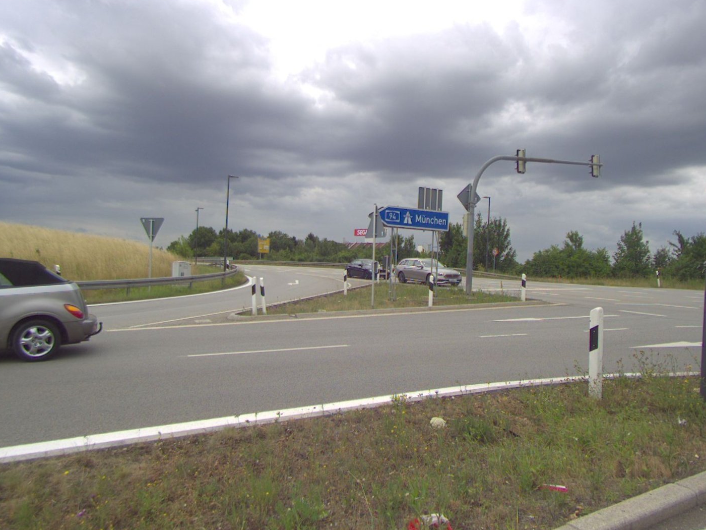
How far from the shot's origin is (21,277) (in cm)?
732

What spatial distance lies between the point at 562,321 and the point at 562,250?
35.4 m

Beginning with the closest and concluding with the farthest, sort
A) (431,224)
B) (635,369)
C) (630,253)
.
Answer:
(635,369) < (431,224) < (630,253)

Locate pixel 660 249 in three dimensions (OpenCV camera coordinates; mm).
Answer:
(26952, -1256, 44415)

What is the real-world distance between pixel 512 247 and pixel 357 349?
150 ft

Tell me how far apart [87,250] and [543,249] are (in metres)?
37.4

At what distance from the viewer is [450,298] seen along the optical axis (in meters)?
18.7

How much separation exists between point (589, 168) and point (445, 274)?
8659mm

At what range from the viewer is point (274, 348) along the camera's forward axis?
8.36m

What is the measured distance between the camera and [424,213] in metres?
19.9

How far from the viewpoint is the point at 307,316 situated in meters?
12.9

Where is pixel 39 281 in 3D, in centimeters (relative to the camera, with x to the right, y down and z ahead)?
(-475, 23, 738)

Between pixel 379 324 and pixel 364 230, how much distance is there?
579 centimetres

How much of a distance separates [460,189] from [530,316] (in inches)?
316

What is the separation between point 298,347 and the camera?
8.46 meters

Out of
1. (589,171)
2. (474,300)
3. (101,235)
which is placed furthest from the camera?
(101,235)

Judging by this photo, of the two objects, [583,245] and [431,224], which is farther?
[583,245]

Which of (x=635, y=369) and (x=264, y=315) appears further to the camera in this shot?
(x=264, y=315)

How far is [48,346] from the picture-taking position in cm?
798

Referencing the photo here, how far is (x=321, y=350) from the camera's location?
825 centimetres

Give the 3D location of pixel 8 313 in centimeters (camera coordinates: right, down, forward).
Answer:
(-499, 67, 705)

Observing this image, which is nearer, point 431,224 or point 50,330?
point 50,330

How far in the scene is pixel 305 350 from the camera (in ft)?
27.6
